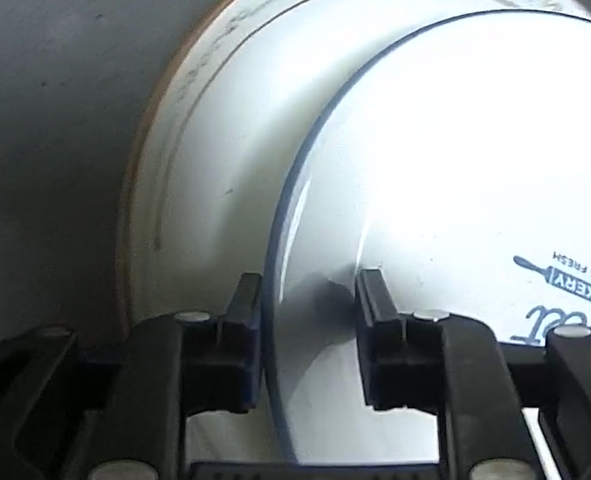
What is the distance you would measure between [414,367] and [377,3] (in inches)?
4.62

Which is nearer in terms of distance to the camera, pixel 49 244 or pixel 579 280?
pixel 49 244

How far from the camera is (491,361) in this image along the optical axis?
0.293 ft

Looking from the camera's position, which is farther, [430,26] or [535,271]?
[535,271]

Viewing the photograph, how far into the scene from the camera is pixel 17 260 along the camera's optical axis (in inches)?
6.46

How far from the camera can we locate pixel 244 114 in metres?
0.164

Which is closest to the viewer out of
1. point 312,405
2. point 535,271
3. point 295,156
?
point 312,405

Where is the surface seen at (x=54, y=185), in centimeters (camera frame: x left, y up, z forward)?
(6.6, 1.3, 17.0)

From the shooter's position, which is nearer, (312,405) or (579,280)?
(312,405)

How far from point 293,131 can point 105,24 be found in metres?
0.067

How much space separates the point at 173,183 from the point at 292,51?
0.162 feet

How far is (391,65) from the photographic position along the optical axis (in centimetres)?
16.6

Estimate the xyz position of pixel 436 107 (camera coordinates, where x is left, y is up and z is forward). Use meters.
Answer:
(-0.040, 0.037, 0.177)

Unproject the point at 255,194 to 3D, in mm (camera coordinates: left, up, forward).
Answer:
(10, 11, 163)

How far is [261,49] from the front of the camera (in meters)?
0.166

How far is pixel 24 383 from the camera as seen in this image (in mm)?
81

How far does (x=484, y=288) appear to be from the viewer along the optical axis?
0.187 meters

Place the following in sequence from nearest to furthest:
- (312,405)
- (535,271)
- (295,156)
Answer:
(312,405)
(295,156)
(535,271)

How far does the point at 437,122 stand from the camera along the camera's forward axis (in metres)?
0.178

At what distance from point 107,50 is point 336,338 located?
104 mm

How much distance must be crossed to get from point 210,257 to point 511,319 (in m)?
0.094

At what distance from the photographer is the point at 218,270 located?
6.14 inches
